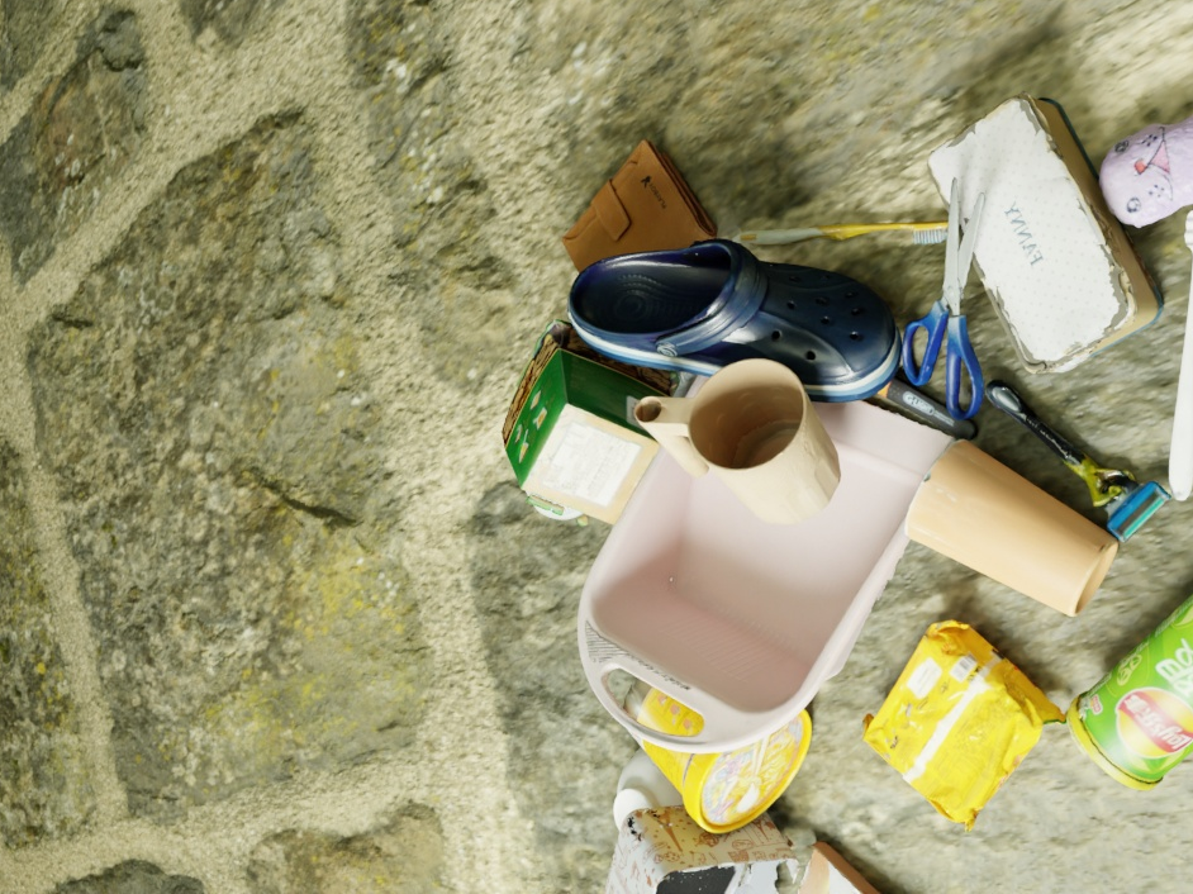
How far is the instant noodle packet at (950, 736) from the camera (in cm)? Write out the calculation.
Opposite edges: (1009, 660), (907, 783)
True span ≈ 11.4 cm
Span in pixels = √((1009 − 907)² + (783 − 660)²) = 160 px
Focal length ≈ 1160 px
Depth = focal length × true span ÷ span in pixels = 1160 × 11.4 ÷ 160 = 82.7 cm
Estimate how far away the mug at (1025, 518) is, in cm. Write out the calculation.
Opposite edges: (924, 480), (1096, 590)
True span ≈ 13.6 cm
Span in pixels = √((1096 − 924)² + (590 − 480)²) = 204 px
Depth = focal length × true span ÷ span in pixels = 1160 × 13.6 ÷ 204 = 77.3 cm
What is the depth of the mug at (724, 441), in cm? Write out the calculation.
Opposite edges: (634, 404), (838, 484)
True span ≈ 15.4 cm
Span in pixels = √((838 − 634)² + (484 − 404)²) = 219 px
Depth = focal length × true span ÷ span in pixels = 1160 × 15.4 ÷ 219 = 81.6 cm
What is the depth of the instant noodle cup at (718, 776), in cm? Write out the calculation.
Opposite edges: (628, 713), (809, 713)
True span ≈ 14.4 cm
Span in pixels = 809 − 628 = 181 px
Depth = focal length × true span ÷ span in pixels = 1160 × 14.4 ÷ 181 = 92.3 cm
